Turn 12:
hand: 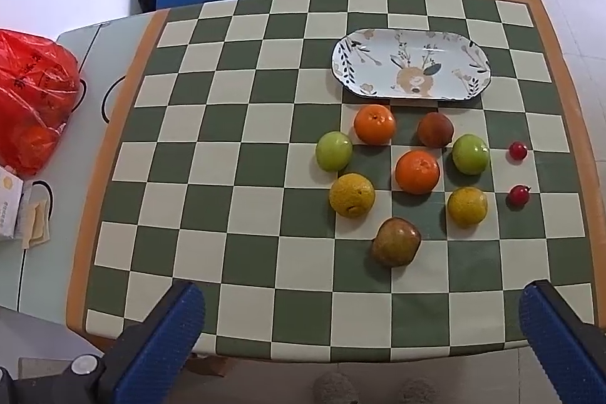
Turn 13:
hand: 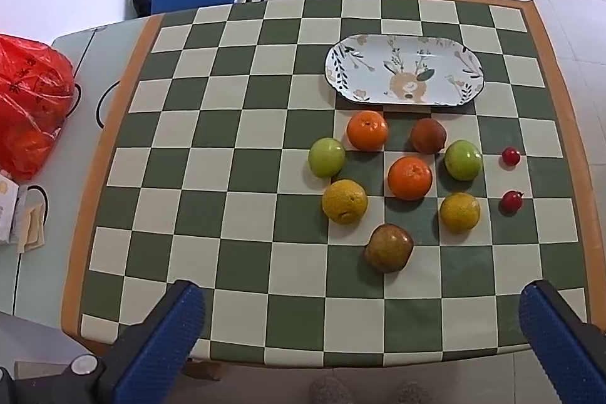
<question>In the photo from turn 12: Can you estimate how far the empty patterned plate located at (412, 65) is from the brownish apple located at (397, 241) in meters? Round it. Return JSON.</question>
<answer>{"answer_m": 0.33}</answer>
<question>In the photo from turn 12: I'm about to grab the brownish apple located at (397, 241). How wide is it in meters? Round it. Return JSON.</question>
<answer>{"answer_m": 0.06}</answer>
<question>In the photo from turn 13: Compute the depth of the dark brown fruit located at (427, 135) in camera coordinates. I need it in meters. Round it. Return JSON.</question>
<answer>{"answer_m": 0.56}</answer>
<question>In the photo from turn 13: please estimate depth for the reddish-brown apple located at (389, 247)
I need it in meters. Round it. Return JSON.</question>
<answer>{"answer_m": 0.48}</answer>
